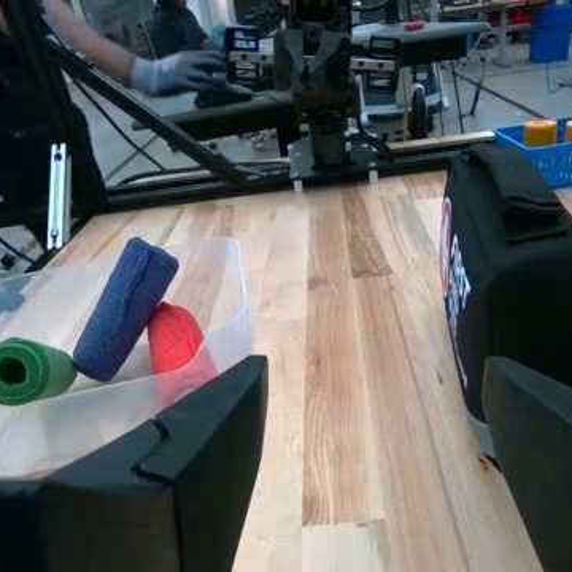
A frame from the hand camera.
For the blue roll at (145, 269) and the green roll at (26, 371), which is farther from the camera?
The blue roll, it's more distant.

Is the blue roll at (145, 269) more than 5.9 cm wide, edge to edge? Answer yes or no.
No.

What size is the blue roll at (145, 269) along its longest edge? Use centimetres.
I'd guess 10.3 cm.

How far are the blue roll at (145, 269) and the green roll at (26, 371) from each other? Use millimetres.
108 mm

